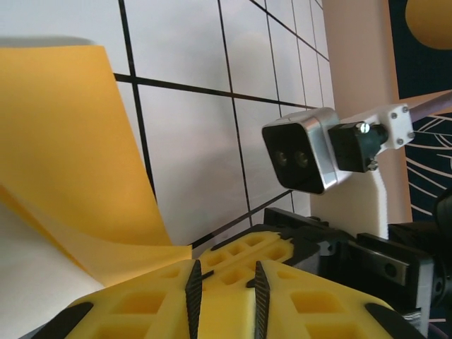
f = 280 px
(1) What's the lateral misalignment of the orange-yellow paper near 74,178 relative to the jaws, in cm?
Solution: left by 6.5cm
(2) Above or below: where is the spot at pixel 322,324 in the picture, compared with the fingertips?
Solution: below
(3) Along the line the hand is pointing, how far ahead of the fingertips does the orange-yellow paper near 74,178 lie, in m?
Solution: 0.034m
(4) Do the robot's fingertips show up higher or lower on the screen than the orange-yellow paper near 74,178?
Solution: lower
